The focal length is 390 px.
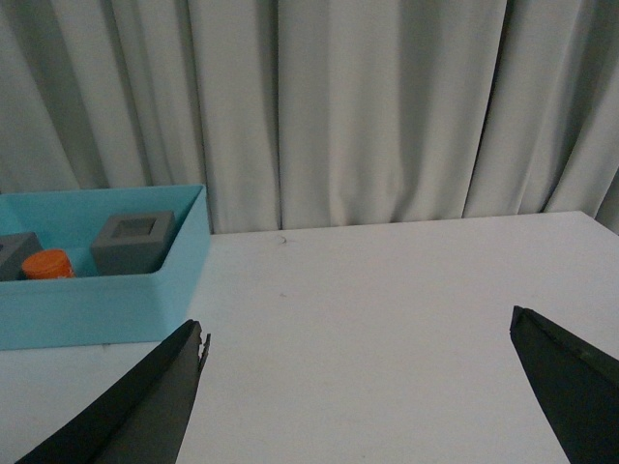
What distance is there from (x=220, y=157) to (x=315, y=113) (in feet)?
0.52

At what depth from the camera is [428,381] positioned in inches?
15.72

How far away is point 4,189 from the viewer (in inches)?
23.06

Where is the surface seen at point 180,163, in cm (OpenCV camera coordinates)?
(-19.6, -11.0, 58.1)

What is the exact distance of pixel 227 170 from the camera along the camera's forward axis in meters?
0.60

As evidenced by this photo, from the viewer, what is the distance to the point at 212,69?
51.3cm

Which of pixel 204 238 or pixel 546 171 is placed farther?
pixel 546 171

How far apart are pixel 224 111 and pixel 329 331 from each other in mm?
337

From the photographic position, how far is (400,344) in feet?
1.45

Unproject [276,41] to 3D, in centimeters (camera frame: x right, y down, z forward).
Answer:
(-4.7, -26.9, 52.6)

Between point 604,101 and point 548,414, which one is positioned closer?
point 548,414

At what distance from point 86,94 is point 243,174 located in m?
0.24

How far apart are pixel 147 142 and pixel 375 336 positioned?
42.3 centimetres

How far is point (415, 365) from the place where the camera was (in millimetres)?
417

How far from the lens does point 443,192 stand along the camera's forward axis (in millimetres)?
660

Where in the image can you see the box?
(92, 307)

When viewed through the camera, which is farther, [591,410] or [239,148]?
[239,148]

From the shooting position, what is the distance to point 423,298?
1.679 feet
